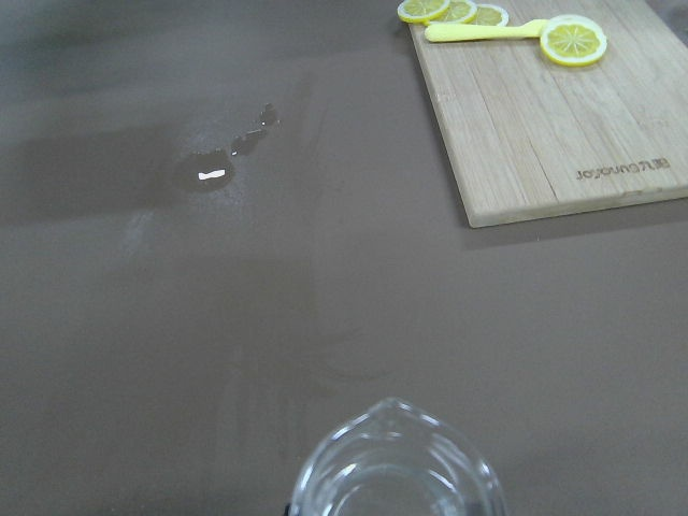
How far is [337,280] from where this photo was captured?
0.373 metres

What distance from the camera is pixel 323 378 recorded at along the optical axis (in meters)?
0.328

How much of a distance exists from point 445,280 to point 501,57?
257 mm

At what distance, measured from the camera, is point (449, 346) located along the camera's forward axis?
0.331 metres

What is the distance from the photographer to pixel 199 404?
0.327 m

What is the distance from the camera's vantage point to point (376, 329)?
1.131 ft

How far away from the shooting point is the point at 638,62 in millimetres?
456

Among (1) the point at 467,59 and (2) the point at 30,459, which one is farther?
(1) the point at 467,59

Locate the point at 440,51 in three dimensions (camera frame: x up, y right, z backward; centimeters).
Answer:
(20.8, 9.6, -50.3)

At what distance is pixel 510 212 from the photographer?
1.224ft

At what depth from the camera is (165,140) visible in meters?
0.499

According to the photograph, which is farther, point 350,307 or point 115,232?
point 115,232

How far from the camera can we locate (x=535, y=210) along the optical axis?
37.3cm

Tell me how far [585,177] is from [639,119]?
0.281 ft

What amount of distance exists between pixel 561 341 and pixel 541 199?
0.111 meters

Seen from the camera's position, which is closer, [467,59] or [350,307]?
[350,307]

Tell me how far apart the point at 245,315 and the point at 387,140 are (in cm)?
21.0

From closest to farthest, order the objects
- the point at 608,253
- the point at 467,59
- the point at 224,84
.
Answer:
the point at 608,253
the point at 467,59
the point at 224,84

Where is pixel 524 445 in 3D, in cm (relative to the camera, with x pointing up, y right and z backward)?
(-11.0, 10.4, -28.9)

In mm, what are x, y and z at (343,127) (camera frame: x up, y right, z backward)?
(124, -2, -477)

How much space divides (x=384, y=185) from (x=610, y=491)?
0.269 metres

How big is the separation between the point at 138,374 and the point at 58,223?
0.188 m

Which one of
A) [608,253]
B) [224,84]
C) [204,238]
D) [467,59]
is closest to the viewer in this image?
[608,253]
